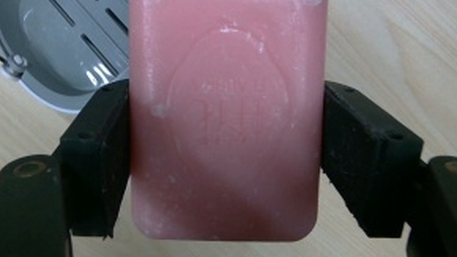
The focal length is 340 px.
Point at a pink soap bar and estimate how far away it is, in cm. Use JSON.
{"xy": [229, 16], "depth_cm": 8.1}
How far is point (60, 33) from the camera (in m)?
0.155
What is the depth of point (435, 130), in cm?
19.7
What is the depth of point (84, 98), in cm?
14.1
